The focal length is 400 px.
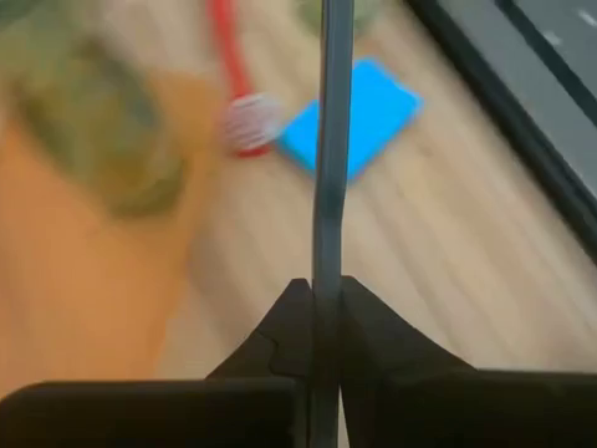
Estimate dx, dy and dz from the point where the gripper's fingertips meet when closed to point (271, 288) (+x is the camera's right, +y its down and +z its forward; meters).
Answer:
(-0.025, 0.027, 0.178)

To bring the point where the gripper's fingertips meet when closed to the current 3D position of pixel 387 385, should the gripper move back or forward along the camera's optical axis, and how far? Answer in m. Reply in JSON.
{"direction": "back", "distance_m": 0.048}

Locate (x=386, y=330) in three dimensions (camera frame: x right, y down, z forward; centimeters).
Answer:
(1.6, 2.0, 7.5)

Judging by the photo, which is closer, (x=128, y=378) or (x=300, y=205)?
(x=128, y=378)

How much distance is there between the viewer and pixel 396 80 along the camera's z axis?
0.342 metres

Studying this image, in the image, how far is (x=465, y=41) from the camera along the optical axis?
344 mm

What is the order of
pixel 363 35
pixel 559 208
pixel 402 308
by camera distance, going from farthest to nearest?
pixel 363 35, pixel 559 208, pixel 402 308

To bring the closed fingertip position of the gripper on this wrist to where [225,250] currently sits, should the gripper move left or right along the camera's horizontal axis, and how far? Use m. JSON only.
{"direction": "left", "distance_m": 0.059}

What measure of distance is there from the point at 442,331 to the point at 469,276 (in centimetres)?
4.6

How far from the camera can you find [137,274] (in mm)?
282

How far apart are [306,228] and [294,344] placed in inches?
9.22

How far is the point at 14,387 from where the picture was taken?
255 mm

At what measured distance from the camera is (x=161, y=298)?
27.9 centimetres

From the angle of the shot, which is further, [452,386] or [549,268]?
[549,268]

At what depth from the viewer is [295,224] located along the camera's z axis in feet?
0.990

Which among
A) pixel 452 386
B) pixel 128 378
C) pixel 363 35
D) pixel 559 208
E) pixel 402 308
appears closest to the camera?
pixel 452 386

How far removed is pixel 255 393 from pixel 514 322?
310 mm

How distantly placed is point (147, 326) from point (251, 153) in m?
0.148

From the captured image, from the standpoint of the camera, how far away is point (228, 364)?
61 mm

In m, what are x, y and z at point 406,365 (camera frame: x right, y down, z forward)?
(0.016, 0.022, 0.062)

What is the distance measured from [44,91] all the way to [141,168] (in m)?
0.143

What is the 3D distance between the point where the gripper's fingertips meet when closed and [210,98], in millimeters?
182

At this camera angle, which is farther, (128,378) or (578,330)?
(578,330)

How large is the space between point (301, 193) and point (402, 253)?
0.087 meters

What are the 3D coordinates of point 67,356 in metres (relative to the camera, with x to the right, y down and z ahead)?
(-0.156, 0.090, 0.263)

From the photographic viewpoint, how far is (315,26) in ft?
1.138

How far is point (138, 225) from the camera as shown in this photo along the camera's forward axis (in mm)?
291
